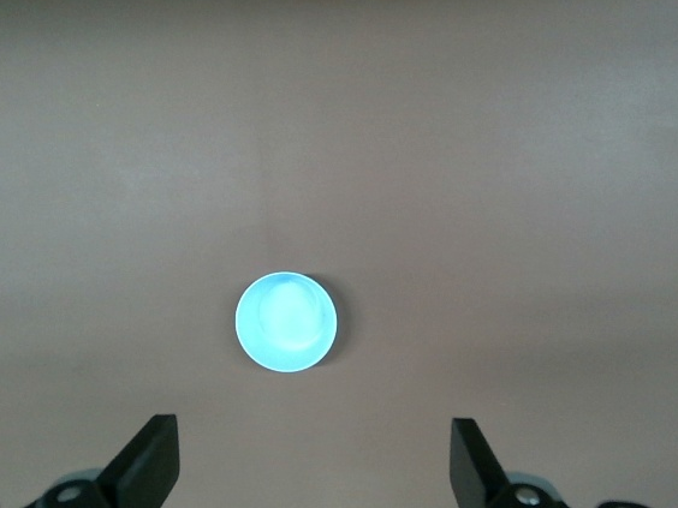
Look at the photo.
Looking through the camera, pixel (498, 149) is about 55.3 centimeters away.
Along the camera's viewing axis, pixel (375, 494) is 59.9 centimeters out.
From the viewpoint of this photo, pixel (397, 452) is 59.2 centimeters away.
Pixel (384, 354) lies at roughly 58.3 centimeters from the camera.
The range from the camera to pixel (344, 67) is 55.8 centimeters.
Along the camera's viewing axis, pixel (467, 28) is 54.4 centimeters out.
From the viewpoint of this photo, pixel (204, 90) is 57.2 centimeters away.
